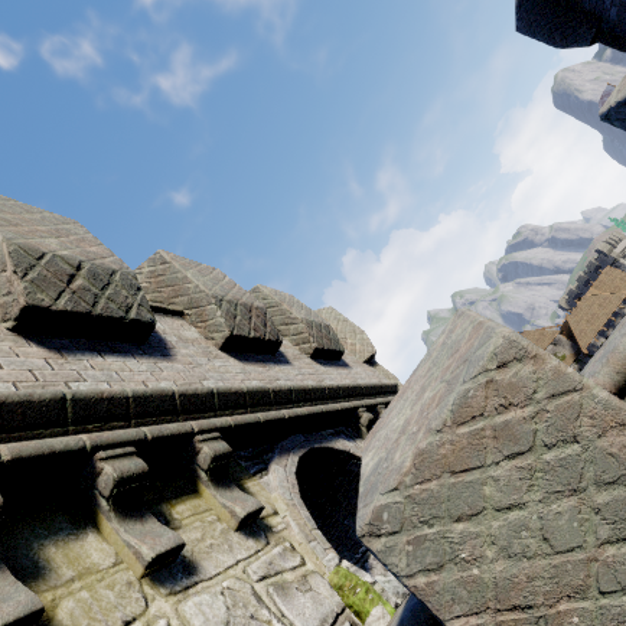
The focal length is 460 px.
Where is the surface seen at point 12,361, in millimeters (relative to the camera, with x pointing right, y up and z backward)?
(-2163, -368, -3626)

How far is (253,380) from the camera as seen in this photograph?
19.5ft

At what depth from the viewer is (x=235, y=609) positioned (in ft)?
10.6

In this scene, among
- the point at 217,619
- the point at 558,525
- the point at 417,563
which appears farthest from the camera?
the point at 217,619

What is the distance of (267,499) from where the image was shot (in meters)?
4.64

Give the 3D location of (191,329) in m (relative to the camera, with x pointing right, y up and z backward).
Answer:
(-1.56, -0.24, -6.30)

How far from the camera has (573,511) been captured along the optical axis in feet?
6.27

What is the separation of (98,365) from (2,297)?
880mm

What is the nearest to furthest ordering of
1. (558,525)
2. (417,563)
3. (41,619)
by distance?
(558,525) → (417,563) → (41,619)

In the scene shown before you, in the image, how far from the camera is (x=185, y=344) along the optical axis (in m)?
5.75

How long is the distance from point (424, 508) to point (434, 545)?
18 cm

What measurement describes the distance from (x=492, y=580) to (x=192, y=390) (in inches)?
131

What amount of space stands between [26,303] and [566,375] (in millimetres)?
3922

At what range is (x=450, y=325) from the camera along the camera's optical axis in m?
3.32

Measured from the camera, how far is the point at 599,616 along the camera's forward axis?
1.81 m

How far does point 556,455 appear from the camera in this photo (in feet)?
6.48

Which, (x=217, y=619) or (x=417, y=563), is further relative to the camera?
(x=217, y=619)

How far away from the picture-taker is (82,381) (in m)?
3.88

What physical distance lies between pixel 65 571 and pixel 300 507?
2.31 meters

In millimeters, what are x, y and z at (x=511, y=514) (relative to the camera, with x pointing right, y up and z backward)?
(932, -946, -2027)

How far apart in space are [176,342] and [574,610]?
4.75 m

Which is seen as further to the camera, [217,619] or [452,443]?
[217,619]

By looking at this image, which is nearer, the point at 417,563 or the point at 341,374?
the point at 417,563
